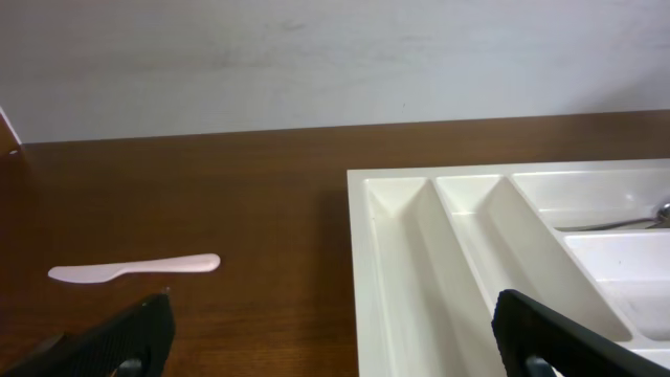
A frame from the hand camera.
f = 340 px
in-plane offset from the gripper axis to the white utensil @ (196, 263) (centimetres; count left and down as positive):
14.1, 14.4
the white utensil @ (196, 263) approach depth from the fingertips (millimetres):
201
